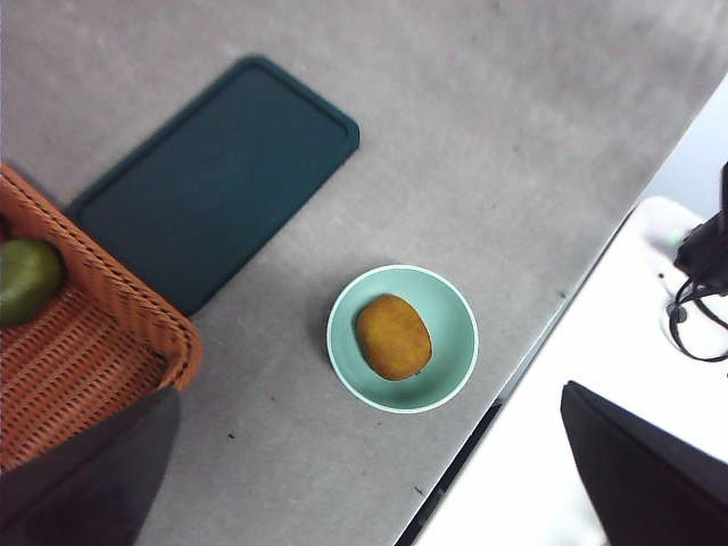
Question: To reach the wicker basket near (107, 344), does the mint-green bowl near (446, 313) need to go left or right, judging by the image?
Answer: left

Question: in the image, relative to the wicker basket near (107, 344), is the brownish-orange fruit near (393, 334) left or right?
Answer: right

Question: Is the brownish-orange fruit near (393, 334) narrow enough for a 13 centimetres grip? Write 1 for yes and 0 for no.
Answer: 1

